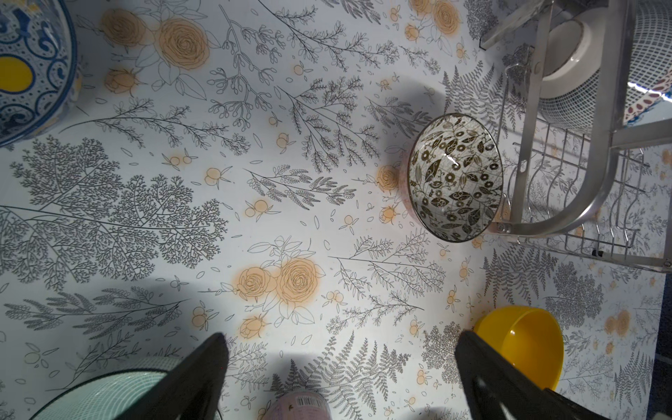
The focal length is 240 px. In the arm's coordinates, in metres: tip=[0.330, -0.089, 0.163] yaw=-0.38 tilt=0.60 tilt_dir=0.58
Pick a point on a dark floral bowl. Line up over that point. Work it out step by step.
Dark floral bowl: pixel (451, 168)
Spot straight below the gripper: (285, 266)
Offset right in the picture ≈ 0.190 m
Offset up in the picture ≈ 0.096 m
Picture right, in the arm's axes = (cos(yaw), sin(yaw)) = (cos(-0.38), sin(-0.38)) = (0.929, -0.371)
Picture up, in the arm's axes = (-sin(yaw), cos(yaw)) = (0.371, 0.929)
Move = offset right × picture right + offset up × picture up = 0.190 × (0.929, -0.371) + 0.096 × (0.371, 0.929) = (0.212, 0.019) m
New position = tip + move = (0.330, -0.089) + (0.212, 0.019) = (0.542, -0.070) m
Distance to move = √(0.212² + 0.019²) = 0.213 m
Already lined up (within 0.02 m)? 0.213 ≥ 0.02, so no
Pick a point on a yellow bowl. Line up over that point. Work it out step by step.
Yellow bowl: pixel (521, 331)
Spot straight below the gripper: (285, 266)
Offset right in the picture ≈ 0.303 m
Offset up in the picture ≈ -0.101 m
Picture right, in the arm's axes = (cos(yaw), sin(yaw)) = (cos(-0.38), sin(-0.38)) = (0.929, -0.371)
Picture up, in the arm's axes = (-sin(yaw), cos(yaw)) = (0.371, 0.929)
Move = offset right × picture right + offset up × picture up = 0.303 × (0.929, -0.371) + (-0.101) × (0.371, 0.929) = (0.244, -0.206) m
New position = tip + move = (0.330, -0.089) + (0.244, -0.206) = (0.574, -0.295) m
Distance to move = √(0.244² + (-0.206)²) = 0.319 m
Already lined up (within 0.02 m)? 0.319 ≥ 0.02, so no
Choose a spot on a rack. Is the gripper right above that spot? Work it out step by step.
Rack: pixel (575, 209)
Spot straight below the gripper: (285, 266)
Offset right in the picture ≈ 0.200 m
Offset up in the picture ≈ 0.050 m
Picture right, in the arm's axes = (cos(yaw), sin(yaw)) = (cos(-0.38), sin(-0.38)) = (0.929, -0.371)
Picture up, in the arm's axes = (-sin(yaw), cos(yaw)) = (0.371, 0.929)
Move = offset right × picture right + offset up × picture up = 0.200 × (0.929, -0.371) + 0.050 × (0.371, 0.929) = (0.204, -0.028) m
New position = tip + move = (0.330, -0.089) + (0.204, -0.028) = (0.534, -0.117) m
Distance to move = √(0.204² + (-0.028)²) = 0.206 m
Lined up (within 0.02 m)? 0.206 ≥ 0.02, so no
